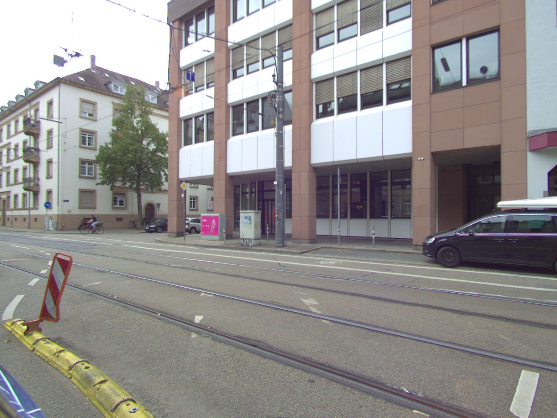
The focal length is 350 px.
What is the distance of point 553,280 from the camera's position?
27.0 ft

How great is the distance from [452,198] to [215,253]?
11.3m

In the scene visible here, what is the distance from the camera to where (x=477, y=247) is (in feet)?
33.0

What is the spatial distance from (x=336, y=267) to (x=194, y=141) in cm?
1604

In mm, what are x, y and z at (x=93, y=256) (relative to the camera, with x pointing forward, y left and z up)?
(13559, 7170, -1786)

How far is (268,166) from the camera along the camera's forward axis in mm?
18578

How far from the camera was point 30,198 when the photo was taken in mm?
41561

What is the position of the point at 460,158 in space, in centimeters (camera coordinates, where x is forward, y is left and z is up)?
(1458, -767, 208)

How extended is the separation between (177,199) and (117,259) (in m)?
11.6

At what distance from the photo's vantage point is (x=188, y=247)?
61.6 feet

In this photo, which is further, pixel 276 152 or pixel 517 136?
pixel 276 152

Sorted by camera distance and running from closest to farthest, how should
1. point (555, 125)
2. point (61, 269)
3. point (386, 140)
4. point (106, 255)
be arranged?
point (61, 269) < point (555, 125) < point (106, 255) < point (386, 140)

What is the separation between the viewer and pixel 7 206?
156ft

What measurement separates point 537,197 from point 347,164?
7.80 metres

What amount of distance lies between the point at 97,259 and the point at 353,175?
45.4 feet

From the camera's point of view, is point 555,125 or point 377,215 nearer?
point 555,125

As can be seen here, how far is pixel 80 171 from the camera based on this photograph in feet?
122

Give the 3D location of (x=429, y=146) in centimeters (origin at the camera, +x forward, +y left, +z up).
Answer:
(1331, -580, 234)

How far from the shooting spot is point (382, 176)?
22.7m

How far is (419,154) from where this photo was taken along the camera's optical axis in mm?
13509

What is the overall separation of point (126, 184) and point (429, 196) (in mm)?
36718

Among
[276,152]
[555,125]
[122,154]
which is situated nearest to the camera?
[555,125]
